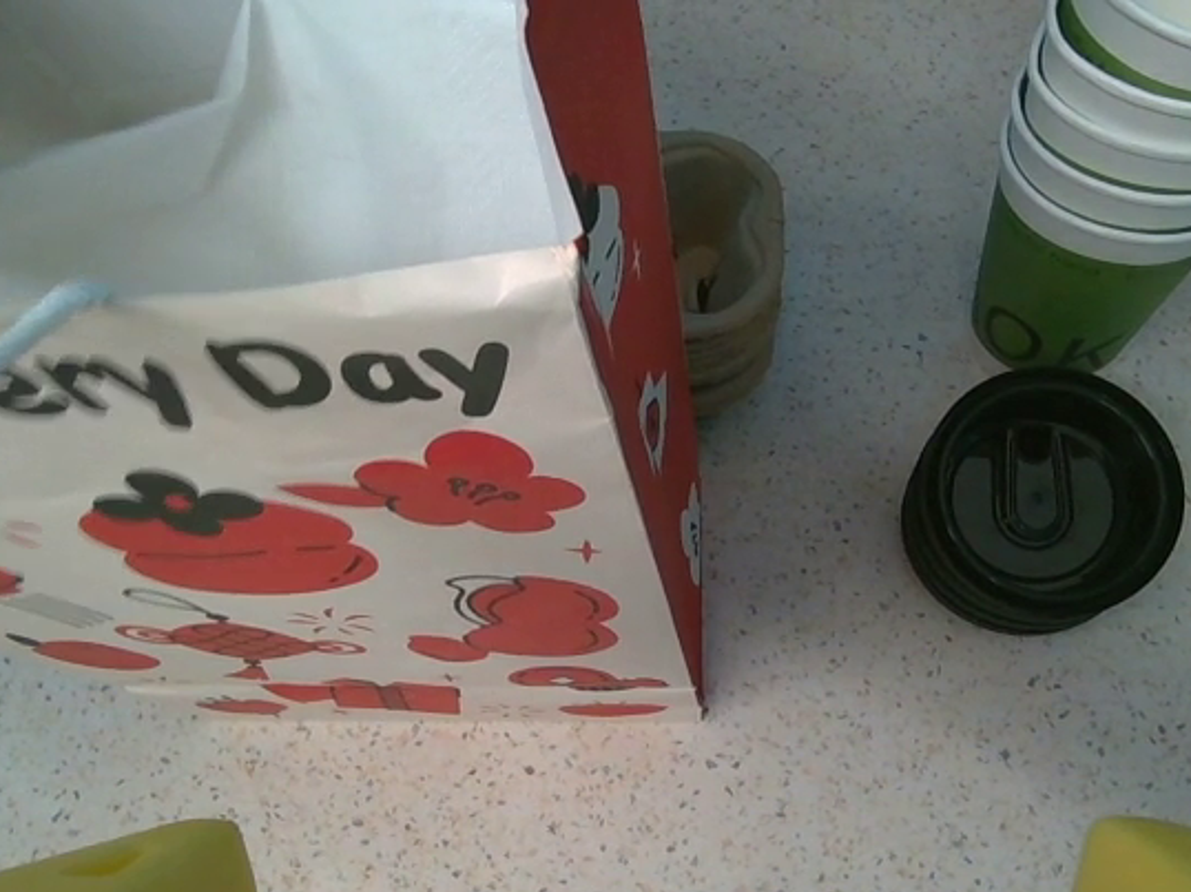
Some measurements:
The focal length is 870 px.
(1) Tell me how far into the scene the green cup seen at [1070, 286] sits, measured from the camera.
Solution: About 31.5 cm
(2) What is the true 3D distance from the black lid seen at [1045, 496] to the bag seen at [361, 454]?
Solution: About 26.1 cm
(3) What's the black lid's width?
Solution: About 8.9 cm
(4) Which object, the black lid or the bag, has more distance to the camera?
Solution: The black lid
